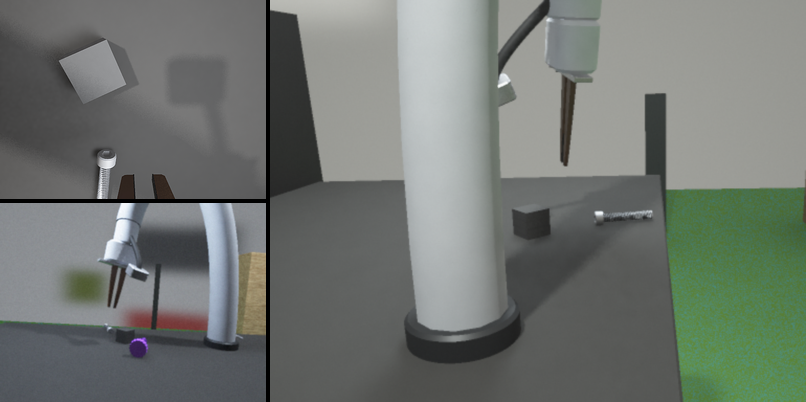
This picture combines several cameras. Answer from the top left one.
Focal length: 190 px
<question>Does the hand's line of travel pass the cube at a distance of 4 cm or less? (yes/no)</question>
<answer>No</answer>
<question>Which direction, left or right, aligns the end effector with the bolt?</question>
<answer>left</answer>
